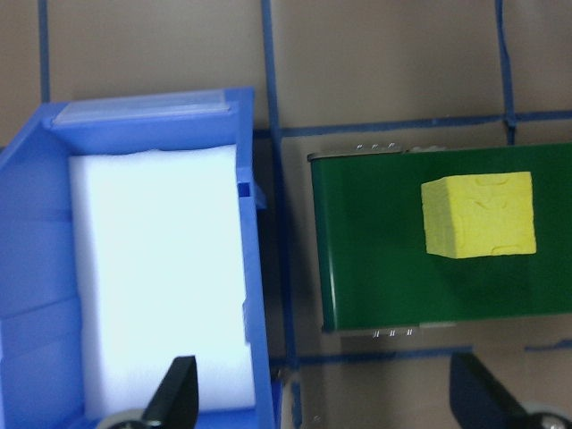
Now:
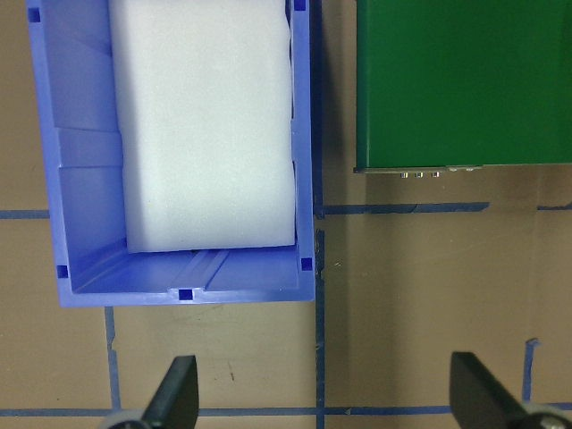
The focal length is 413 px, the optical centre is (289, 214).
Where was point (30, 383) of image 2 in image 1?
out of view
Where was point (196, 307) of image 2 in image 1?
hidden
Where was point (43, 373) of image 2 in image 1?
out of view
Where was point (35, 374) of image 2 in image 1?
out of view
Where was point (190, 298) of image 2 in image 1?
hidden
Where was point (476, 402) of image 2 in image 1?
on the gripper
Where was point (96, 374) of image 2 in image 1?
out of view
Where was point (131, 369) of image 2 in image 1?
out of view
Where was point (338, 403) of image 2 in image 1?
out of view
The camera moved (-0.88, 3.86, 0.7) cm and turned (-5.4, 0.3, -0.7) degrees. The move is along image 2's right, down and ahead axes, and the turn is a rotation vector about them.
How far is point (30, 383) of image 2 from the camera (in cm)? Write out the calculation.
Match in image 1: out of view, so can't triangulate
Depth by eye: about 49.6 cm
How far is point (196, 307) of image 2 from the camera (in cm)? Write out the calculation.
Match in image 1: hidden, so can't triangulate
Depth by eye: about 47.5 cm
